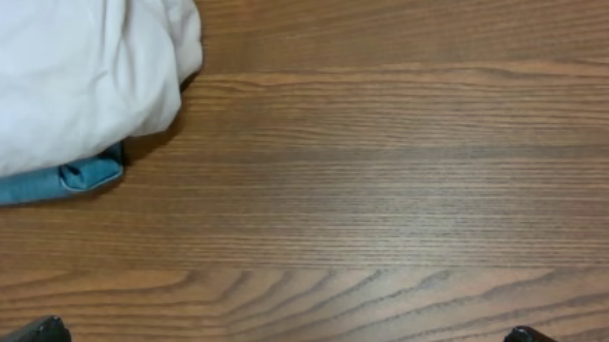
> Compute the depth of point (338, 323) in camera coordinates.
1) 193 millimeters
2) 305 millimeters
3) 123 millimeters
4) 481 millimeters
2
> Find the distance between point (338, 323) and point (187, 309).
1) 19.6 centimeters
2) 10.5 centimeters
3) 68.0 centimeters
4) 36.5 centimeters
2
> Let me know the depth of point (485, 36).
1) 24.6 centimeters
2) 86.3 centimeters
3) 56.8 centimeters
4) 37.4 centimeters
4
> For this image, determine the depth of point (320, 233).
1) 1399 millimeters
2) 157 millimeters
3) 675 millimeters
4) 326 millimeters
4
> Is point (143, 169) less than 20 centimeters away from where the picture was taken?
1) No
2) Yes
1
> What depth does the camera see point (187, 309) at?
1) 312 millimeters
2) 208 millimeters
1
